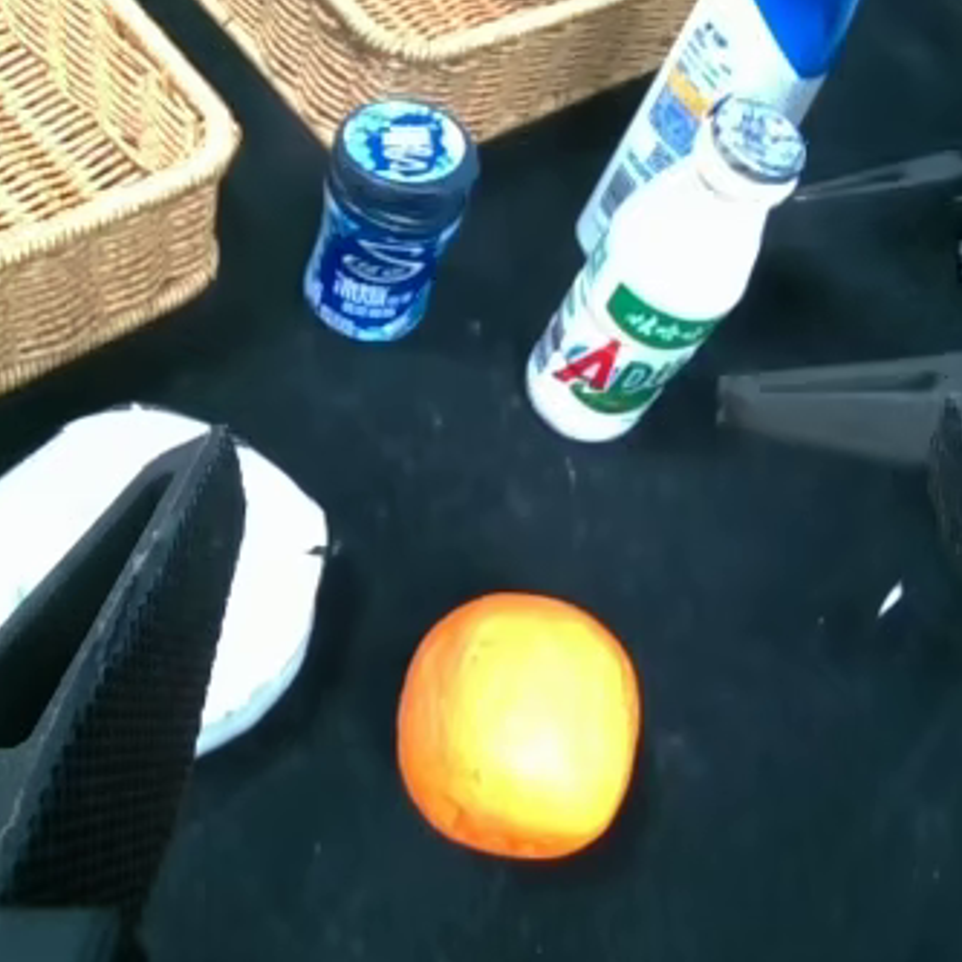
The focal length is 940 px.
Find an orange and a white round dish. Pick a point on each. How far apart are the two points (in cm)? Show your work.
Orange: pixel (521, 723), depth ~ 24.9 cm
White round dish: pixel (267, 587), depth ~ 27.7 cm
Gap in the image plane ~ 8.2 cm
Depth gap = 27.7 - 24.9 = 2.8 cm
Straight-line distance = sqrt(gap in the image plane**2 + depth gap**2) = sqrt(8.2**2 + 2.8**2) = 8.7 cm
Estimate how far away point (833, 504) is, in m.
0.409
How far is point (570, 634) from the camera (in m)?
0.265
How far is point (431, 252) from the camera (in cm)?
33.6
